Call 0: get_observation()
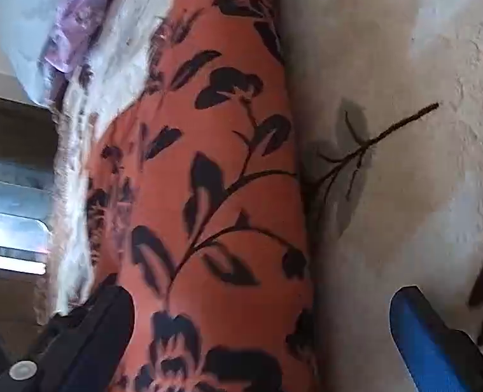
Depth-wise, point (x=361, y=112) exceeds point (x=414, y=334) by 2 in.
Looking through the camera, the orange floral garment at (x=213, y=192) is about 6 in away.
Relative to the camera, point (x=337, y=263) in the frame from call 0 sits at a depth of 6 in.
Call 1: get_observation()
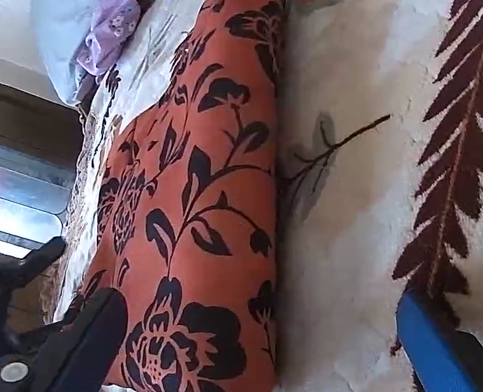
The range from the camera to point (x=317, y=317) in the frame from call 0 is 6 in.
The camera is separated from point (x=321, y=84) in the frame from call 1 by 8 in.
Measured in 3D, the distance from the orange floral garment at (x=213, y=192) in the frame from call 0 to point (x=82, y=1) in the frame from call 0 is 24 in.
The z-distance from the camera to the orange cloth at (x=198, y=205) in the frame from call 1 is 7 in.
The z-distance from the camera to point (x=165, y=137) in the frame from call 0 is 7 in.
